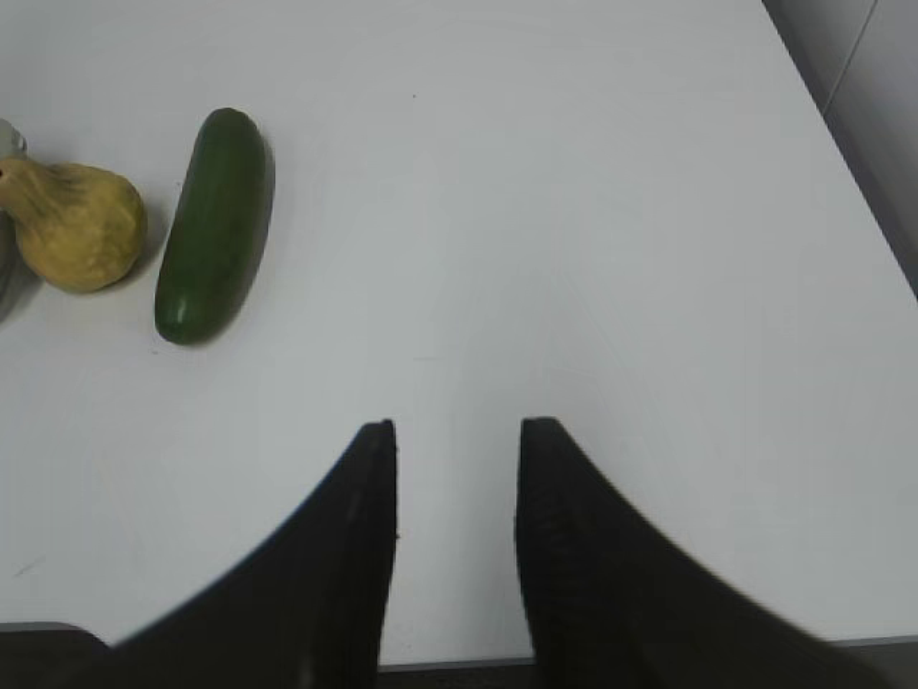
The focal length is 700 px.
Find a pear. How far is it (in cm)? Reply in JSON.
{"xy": [79, 221], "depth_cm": 38.7}
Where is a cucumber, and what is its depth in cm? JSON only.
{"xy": [213, 221], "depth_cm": 40.8}
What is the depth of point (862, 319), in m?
0.403
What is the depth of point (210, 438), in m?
0.371
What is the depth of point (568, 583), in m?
0.083
